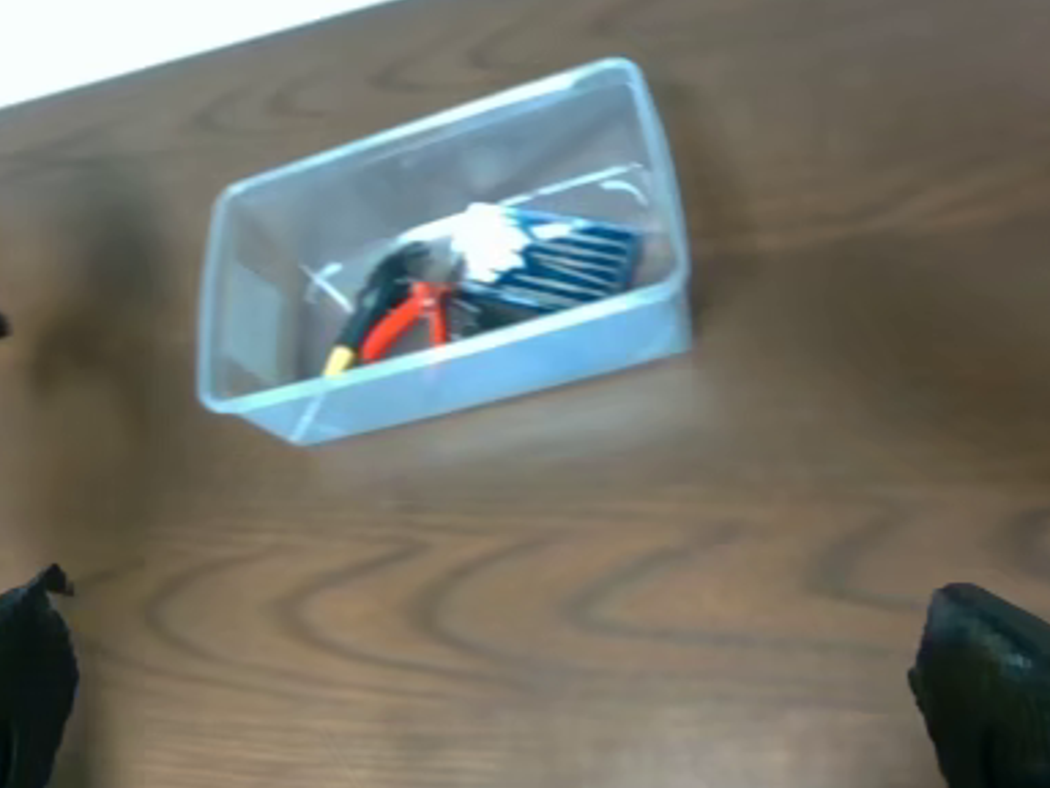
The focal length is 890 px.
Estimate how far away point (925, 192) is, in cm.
56.1
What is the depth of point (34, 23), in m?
0.89
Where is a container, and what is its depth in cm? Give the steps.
Position in the image: (553, 146)
Opposite edges: (397, 130), (468, 406)
Size in the image = sqrt((468 - 397)^2 + (406 - 130)^2) = 285 px
Physical size ≈ 19.8 cm
Depth = focal length * physical size / size in the image = 890 * 19.8 / 285 = 61.8 cm
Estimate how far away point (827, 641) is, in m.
0.46
